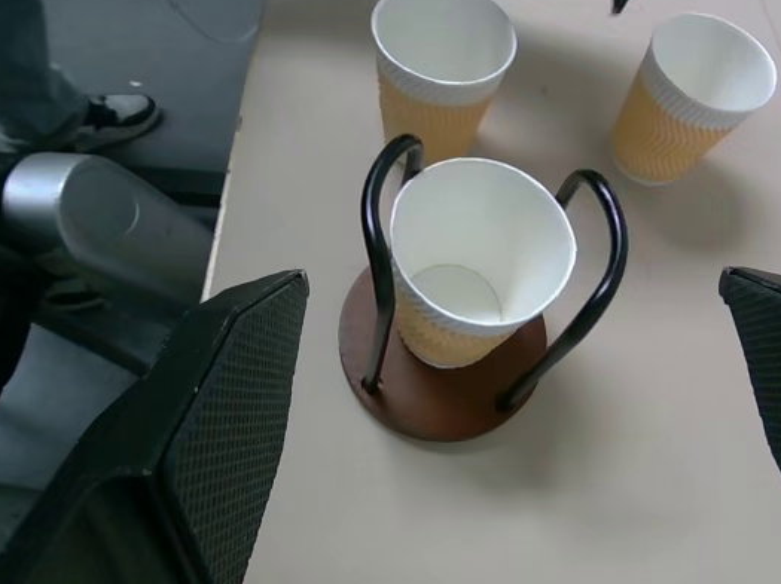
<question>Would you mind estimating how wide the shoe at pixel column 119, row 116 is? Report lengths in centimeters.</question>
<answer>Around 9.4 cm</answer>
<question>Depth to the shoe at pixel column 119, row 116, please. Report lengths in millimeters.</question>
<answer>Around 1166 mm</answer>
